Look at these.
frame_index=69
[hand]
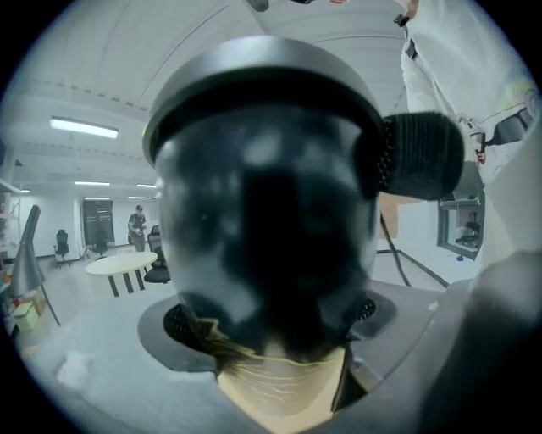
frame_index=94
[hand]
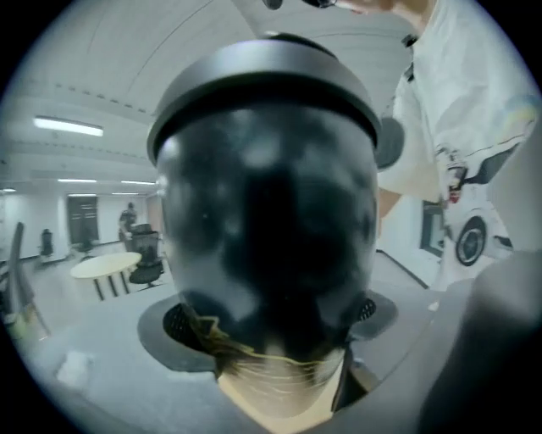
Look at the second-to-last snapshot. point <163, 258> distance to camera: 1.57 metres
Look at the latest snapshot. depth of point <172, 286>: 1.62 metres
